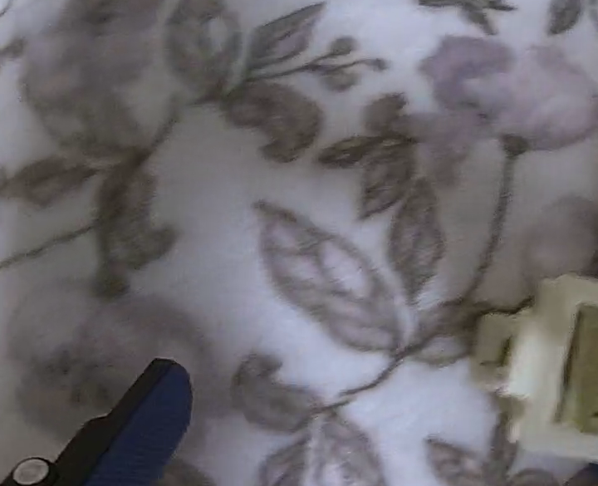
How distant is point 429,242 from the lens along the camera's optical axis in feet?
0.501

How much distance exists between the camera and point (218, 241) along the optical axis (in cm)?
15.5

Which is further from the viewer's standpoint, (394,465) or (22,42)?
(22,42)

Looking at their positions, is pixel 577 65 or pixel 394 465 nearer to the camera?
pixel 394 465

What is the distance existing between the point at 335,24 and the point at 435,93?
0.141ft

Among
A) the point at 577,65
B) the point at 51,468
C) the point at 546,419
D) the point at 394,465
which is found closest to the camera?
the point at 51,468

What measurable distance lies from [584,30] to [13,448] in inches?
10.21

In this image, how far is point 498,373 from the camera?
14.4 cm

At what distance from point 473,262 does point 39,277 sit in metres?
0.141

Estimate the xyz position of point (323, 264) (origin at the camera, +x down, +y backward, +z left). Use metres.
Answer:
(0.006, -0.153, -0.007)

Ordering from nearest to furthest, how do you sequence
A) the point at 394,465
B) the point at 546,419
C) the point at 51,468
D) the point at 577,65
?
the point at 51,468
the point at 546,419
the point at 394,465
the point at 577,65

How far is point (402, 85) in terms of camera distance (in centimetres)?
16.2

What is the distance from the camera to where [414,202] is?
0.155m

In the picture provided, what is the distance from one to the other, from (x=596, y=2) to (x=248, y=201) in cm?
15.6

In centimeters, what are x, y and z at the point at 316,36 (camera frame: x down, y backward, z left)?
(-7.1, -16.6, -0.4)

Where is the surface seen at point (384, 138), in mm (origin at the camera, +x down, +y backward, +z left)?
(-33, -159, -27)

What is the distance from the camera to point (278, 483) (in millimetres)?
142

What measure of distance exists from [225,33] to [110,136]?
0.053 m

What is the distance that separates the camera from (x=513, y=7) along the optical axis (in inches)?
6.55

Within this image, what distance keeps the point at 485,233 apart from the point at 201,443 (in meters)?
0.109

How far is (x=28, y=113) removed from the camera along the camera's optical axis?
6.47 inches

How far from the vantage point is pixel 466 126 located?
0.159 m

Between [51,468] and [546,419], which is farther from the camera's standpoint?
[546,419]
